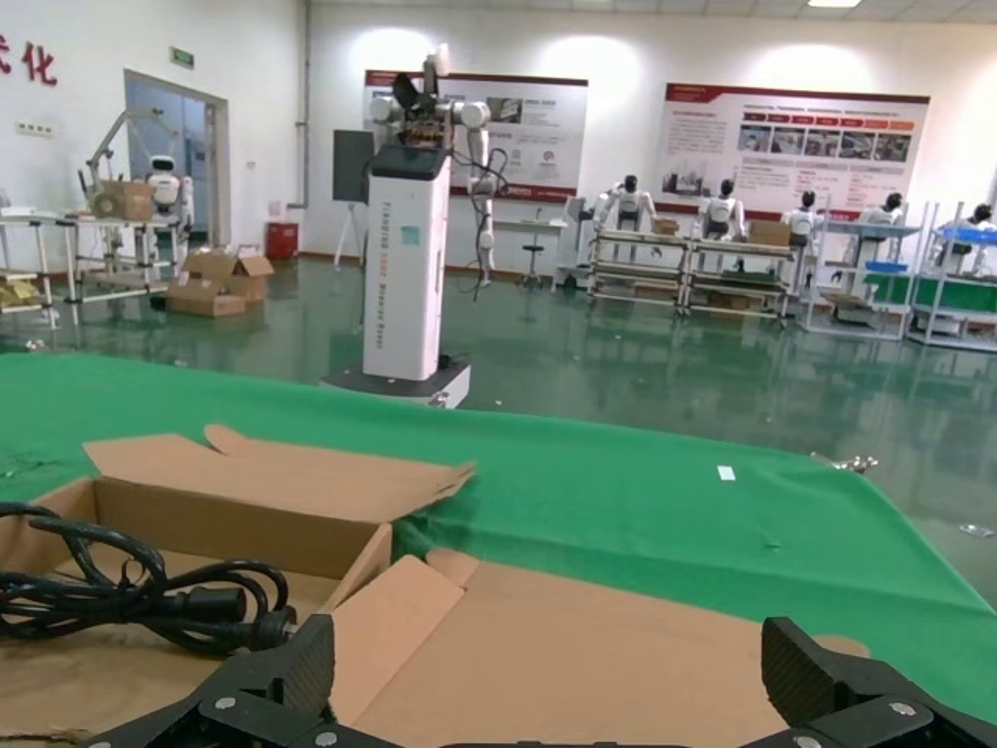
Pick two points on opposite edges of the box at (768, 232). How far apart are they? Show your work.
Real size ~ 37.4 cm
Edge pixels: (749, 230), (789, 235)
Size in pixels = sqrt((789 - 749)**2 + (235 - 230)**2) = 40 px
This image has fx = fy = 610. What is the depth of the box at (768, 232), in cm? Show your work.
Depth = focal length * real size / size in pixels = 610 * 37.4 / 40 = 570.4 cm
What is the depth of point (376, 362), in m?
2.654
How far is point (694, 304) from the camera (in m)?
6.108
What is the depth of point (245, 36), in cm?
613.7
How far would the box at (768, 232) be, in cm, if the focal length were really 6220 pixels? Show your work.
Depth = focal length * real size / size in pixels = 6220 * 37.4 / 40 = 5815.7 cm
